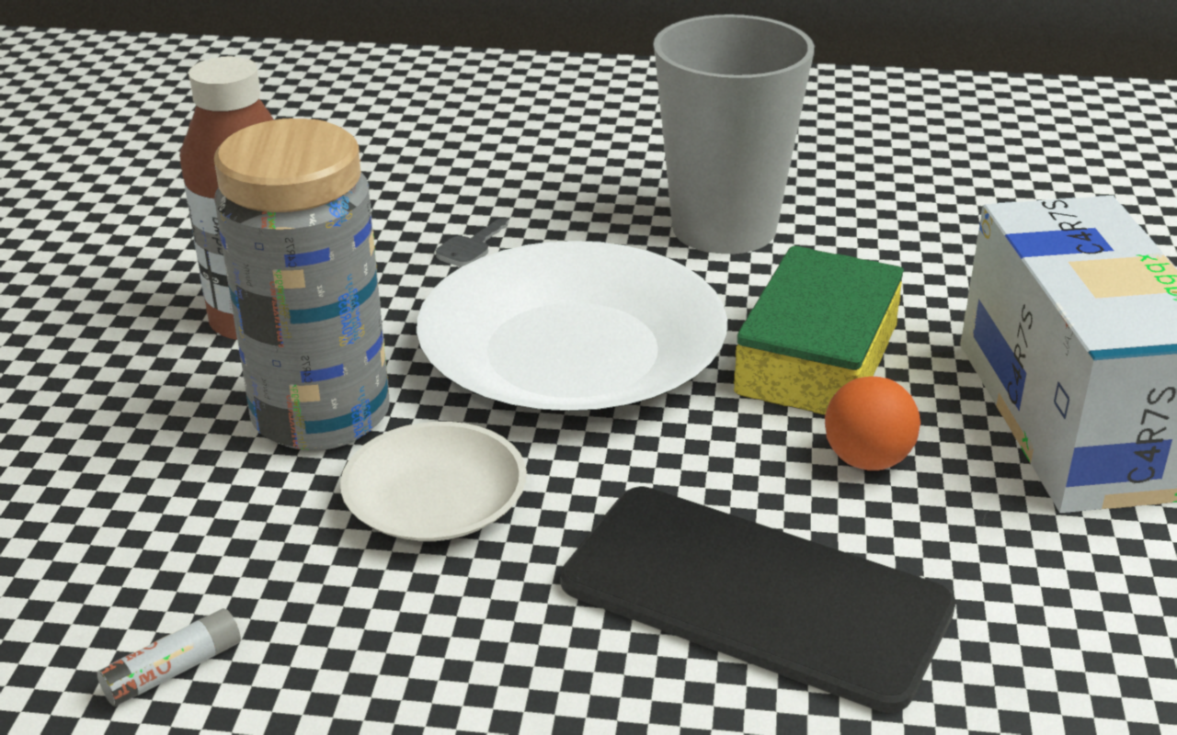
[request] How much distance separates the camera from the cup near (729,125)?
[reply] 29.5 inches
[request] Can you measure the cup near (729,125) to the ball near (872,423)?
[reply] 7.7 inches
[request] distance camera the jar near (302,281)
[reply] 23.9 inches
